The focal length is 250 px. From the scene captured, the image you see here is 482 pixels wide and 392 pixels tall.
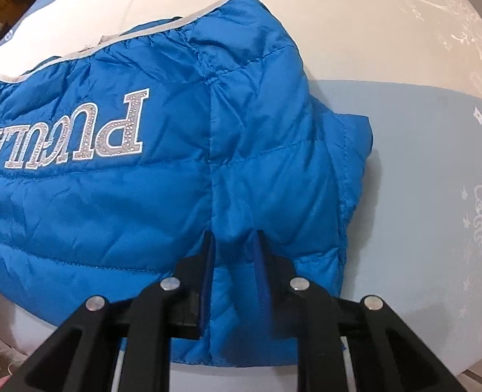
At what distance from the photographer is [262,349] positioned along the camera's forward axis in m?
0.130

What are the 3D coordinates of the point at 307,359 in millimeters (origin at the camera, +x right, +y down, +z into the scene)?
(17, 43, 51)

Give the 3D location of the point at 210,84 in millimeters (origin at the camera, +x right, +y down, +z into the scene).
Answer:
(-22, -81, 164)

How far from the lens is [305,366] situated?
0.050 m

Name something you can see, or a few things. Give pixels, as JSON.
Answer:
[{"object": "silver lettering", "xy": [87, 135]}, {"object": "blue padded jacket", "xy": [160, 180]}]

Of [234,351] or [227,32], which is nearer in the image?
[234,351]

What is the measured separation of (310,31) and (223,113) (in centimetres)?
14.7

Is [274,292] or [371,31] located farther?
[371,31]

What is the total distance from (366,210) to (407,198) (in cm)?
4.2

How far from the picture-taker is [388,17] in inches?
7.67

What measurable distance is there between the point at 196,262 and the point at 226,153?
8.0 centimetres

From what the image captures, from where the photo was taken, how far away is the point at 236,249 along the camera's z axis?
0.144m

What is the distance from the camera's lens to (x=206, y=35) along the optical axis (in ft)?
0.523

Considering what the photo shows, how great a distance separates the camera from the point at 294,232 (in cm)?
13.8

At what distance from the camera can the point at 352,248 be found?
0.172 m

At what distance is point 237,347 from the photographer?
131 mm

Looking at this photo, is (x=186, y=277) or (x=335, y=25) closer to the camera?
(x=186, y=277)

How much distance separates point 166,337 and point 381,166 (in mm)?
192
